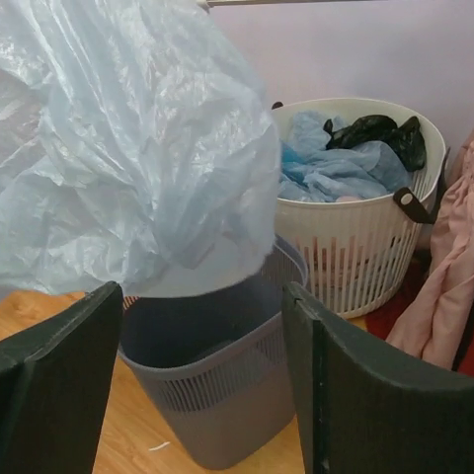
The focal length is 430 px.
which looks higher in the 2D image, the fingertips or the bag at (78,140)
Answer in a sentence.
In the 2D image, the bag at (78,140) appears higher than the fingertips.
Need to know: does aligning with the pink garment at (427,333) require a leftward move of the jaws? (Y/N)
N
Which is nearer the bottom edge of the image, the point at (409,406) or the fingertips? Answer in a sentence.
The point at (409,406) is nearer the bottom of the image than the fingertips.
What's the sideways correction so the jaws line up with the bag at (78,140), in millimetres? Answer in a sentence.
In the left-right direction, the bag at (78,140) is displaced from the claw by 73 mm to the left.
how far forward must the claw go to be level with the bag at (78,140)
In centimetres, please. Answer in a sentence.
Measured along the approach axis, the fingertips are short of the bag at (78,140) by 11.3 cm.
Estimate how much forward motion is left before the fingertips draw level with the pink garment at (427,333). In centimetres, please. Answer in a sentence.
Looking down the gripper's axis, the fingertips are behind the pink garment at (427,333) by 13.8 cm.
